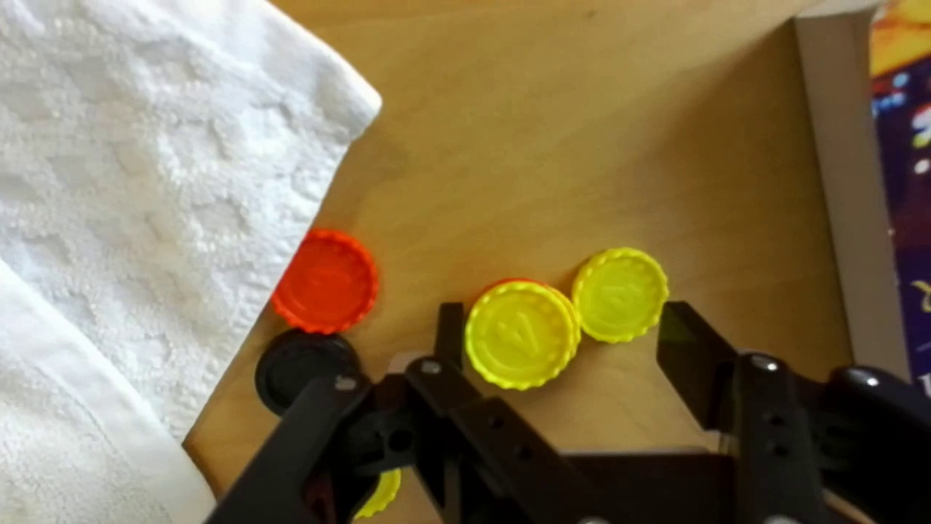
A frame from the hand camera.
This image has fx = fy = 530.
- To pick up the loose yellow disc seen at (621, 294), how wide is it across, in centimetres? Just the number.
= 3.1
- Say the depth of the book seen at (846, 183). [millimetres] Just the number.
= 160
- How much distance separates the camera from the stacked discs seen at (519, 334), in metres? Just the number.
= 0.166
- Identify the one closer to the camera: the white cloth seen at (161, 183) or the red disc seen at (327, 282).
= white cloth
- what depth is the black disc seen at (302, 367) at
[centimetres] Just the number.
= 16.5
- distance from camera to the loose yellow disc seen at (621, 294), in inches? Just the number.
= 6.8
